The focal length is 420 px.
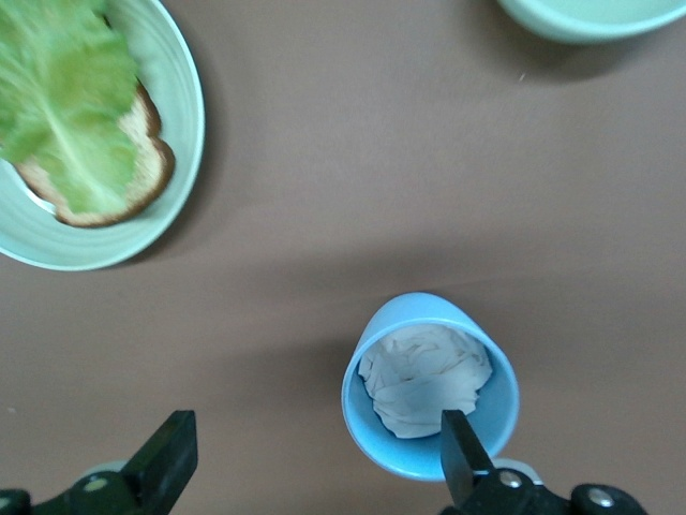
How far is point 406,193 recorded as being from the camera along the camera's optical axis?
10.81 inches

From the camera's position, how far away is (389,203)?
0.907ft

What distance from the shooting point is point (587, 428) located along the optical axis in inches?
11.29

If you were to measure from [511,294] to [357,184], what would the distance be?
127mm

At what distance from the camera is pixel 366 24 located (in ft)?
0.856

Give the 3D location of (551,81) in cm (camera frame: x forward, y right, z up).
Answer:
(25.6, 12.7, 11.2)

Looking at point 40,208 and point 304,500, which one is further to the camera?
point 304,500

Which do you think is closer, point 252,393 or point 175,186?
point 175,186

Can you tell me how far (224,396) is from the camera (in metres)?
0.309

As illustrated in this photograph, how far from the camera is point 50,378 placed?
321mm

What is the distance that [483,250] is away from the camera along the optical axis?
275mm

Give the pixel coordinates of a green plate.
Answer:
(182, 96)

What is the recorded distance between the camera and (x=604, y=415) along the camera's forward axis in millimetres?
284

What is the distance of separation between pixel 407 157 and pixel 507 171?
0.212ft

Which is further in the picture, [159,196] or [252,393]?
[252,393]

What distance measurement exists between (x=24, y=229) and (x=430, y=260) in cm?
28.3

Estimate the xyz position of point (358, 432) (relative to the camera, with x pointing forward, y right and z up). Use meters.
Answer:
(0.198, 0.006, -0.082)

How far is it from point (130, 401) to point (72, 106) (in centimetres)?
21.3
